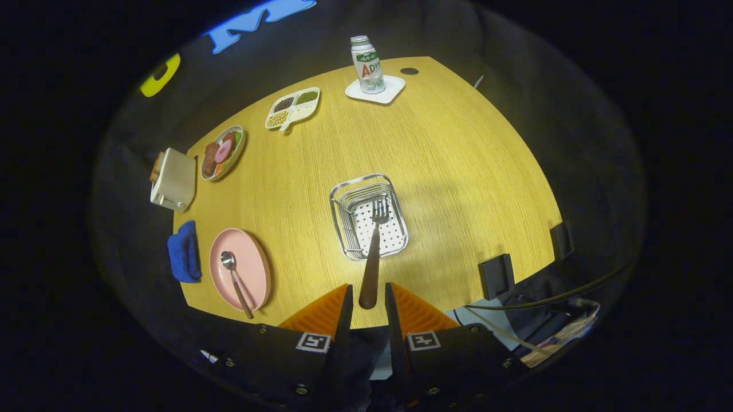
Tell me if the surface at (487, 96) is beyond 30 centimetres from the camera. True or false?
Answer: True
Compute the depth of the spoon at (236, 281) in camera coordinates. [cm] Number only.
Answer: 30.7
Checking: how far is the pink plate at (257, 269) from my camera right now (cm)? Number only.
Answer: 30.5
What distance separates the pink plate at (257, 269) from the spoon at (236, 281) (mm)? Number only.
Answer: 84
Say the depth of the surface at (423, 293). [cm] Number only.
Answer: 24.6
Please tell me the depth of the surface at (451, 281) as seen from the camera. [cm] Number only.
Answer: 24.4
